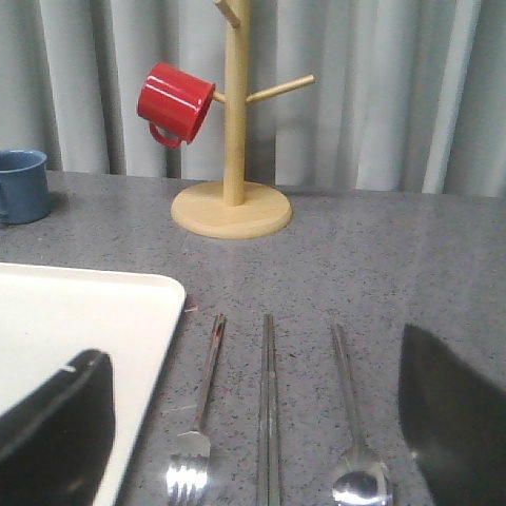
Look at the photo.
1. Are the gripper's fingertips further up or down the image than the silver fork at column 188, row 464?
Up
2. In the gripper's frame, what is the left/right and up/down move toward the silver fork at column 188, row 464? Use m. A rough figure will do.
Left by 0.04 m, down by 0.17 m
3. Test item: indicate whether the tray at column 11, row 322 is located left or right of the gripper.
Left
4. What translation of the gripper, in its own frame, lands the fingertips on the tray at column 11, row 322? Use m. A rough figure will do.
Left by 0.20 m, down by 0.15 m, forward by 0.29 m
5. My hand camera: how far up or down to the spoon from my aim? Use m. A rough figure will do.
Down by 0.18 m
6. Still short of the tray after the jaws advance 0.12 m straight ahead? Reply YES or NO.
YES
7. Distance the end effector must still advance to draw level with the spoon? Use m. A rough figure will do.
0.15 m
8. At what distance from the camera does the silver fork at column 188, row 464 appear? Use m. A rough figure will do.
0.32 m
